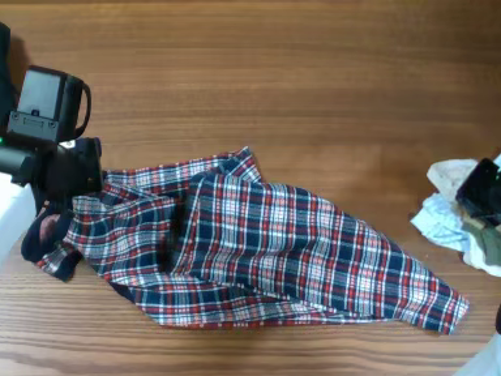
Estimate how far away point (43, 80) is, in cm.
58.3
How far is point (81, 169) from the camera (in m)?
0.71
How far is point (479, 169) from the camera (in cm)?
84.1
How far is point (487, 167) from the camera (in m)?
0.84
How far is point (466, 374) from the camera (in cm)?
60.4
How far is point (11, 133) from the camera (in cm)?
54.4
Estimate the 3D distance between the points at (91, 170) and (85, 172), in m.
0.008
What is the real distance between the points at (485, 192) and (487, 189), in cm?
0.5
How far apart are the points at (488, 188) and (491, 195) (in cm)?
1.3
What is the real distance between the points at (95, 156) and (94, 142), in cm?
1.5
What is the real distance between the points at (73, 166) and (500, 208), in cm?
56.8
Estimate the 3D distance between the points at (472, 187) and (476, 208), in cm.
3.0
